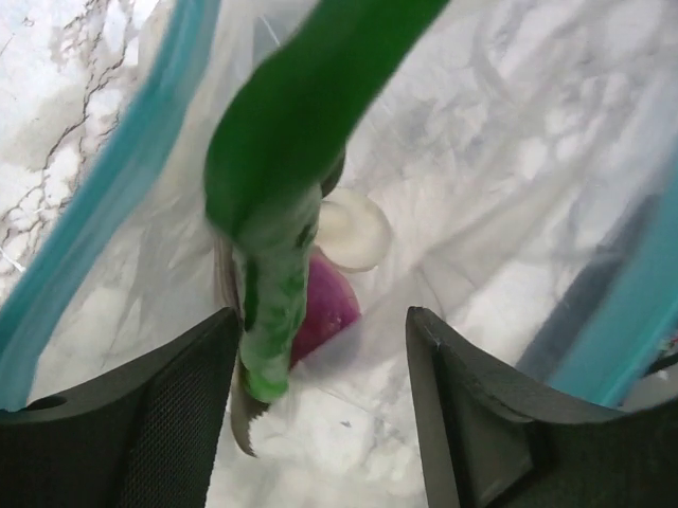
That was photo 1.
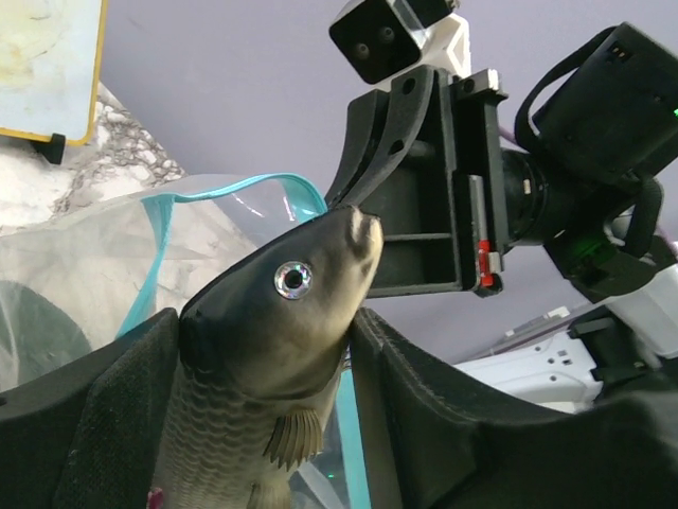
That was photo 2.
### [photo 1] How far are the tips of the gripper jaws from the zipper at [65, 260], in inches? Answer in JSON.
{"estimate_in": 7.1}

